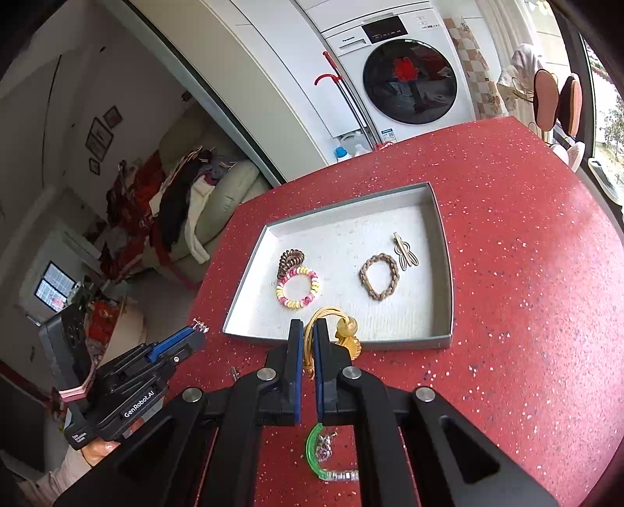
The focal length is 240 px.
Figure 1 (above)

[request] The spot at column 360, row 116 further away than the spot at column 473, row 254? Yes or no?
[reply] Yes.
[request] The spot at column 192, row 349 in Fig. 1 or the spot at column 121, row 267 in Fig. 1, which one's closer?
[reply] spot at column 192, row 349 in Fig. 1
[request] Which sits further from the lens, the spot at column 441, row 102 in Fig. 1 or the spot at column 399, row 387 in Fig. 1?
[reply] spot at column 441, row 102 in Fig. 1
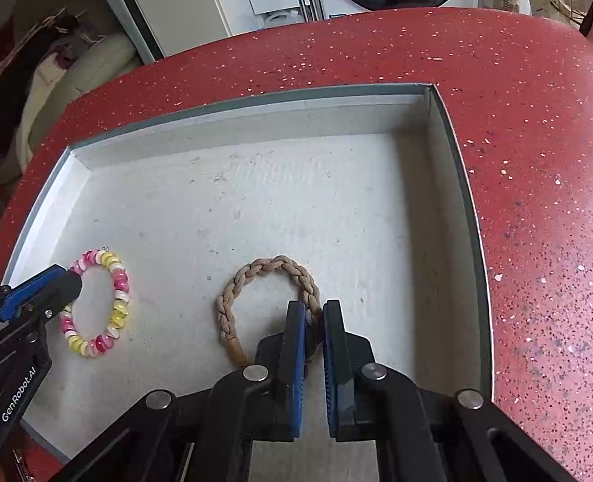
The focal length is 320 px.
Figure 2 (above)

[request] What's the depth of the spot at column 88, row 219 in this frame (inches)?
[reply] 8.2
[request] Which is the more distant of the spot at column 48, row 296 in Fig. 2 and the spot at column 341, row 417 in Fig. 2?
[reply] spot at column 48, row 296 in Fig. 2
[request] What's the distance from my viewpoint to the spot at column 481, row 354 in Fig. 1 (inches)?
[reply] 6.5
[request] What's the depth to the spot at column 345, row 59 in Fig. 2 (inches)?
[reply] 9.1
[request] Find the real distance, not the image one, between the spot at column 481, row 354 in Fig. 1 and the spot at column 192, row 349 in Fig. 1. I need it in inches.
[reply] 10.7
